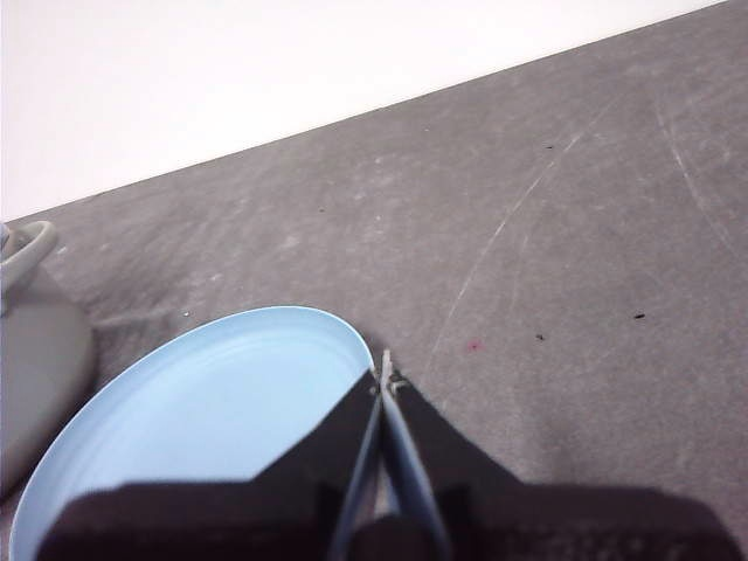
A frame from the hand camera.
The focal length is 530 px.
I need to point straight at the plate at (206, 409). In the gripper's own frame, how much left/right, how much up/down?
Left by 4.2 inches; down by 4.6 inches
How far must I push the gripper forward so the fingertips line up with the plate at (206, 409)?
Around 6.1 inches
